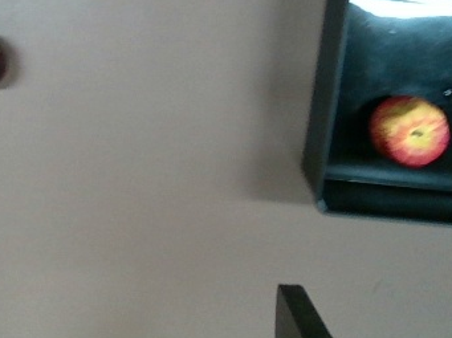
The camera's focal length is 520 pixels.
Which direction, right or left, gets the apple over to the box at 332,105?
(a) left
(b) right
(a) left
Would the fingertips end up short of the apple if the gripper moved forward exactly 50 cm?
(a) Yes
(b) No
(b) No
In the image, which vertical direction moves the gripper away from the box at 332,105?
(a) down
(b) up
(a) down
down or up in the image to keep the gripper away from the apple?
(a) up
(b) down
(b) down
